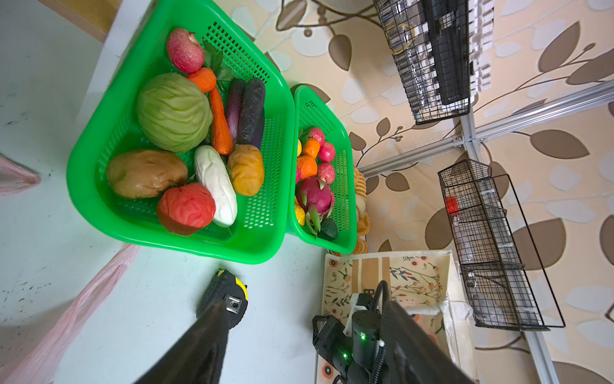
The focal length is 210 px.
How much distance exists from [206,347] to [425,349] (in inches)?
2.84

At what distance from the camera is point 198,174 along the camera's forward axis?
0.335m

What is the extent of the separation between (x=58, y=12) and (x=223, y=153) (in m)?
0.234

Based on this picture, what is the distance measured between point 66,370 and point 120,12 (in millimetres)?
315

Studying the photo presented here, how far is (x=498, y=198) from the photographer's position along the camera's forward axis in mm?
593

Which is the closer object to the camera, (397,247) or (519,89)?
(519,89)

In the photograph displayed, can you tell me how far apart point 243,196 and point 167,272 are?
16.8cm

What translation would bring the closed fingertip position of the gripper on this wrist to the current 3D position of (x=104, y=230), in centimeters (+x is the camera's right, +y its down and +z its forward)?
(-18.2, -1.9, 9.9)

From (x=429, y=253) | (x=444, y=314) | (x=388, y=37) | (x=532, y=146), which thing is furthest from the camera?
(x=532, y=146)

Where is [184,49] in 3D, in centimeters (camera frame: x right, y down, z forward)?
(-19.1, -20.8, 33.4)

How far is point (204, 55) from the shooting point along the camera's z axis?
39.2 cm

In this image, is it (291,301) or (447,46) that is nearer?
(447,46)

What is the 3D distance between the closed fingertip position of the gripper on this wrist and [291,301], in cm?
41.8

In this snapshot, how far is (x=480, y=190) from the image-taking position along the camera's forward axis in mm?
615

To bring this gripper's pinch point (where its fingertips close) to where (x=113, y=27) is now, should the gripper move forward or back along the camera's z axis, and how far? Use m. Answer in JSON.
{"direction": "forward", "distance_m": 0.065}

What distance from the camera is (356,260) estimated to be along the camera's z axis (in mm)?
552

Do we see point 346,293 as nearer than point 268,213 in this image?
No

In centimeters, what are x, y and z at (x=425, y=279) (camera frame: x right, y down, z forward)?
(24.5, 16.9, 44.1)

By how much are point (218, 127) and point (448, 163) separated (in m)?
0.734

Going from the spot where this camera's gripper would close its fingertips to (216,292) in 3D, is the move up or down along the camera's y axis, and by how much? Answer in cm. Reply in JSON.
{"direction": "down", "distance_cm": 9.1}

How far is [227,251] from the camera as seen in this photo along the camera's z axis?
0.913ft

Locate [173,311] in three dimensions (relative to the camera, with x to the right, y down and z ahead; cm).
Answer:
(-18.6, 15.6, 29.8)

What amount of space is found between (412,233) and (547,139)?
429 millimetres

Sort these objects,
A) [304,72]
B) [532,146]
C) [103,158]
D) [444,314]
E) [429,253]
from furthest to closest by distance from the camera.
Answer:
[532,146] > [304,72] > [429,253] > [444,314] > [103,158]

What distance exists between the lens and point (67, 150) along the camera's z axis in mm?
251

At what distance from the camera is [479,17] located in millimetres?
265

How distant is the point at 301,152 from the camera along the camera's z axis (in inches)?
23.30
